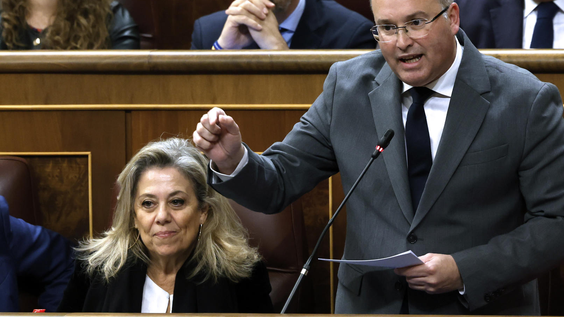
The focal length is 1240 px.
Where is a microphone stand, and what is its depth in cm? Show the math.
Location: (331, 220)
Opposite edges: (280, 313), (390, 129)
Span in pixels = √((390 − 280)² + (313 − 129)²) = 214 px
Actual span ≈ 38.9 cm
Distance from the camera = focal length × actual span ÷ span in pixels = 1240 × 38.9 ÷ 214 = 225.4 cm
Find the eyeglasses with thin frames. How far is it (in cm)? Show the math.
Location: (408, 27)
Opposite edges: (373, 36), (449, 7)
Span in pixels = √((449 − 373)² + (36 − 7)²) = 81 px
Actual span ≈ 15.6 cm
Distance from the camera = focal length × actual span ÷ span in pixels = 1240 × 15.6 ÷ 81 = 238.8 cm
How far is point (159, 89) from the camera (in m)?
2.817
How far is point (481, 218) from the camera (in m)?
2.369
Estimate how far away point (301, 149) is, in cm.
246.7
